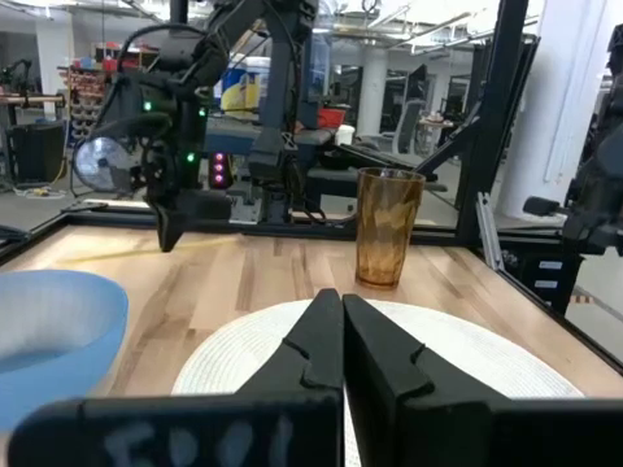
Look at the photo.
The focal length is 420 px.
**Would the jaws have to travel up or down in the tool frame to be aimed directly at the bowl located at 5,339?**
down

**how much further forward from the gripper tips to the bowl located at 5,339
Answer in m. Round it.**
0.18

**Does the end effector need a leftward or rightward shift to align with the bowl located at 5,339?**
left

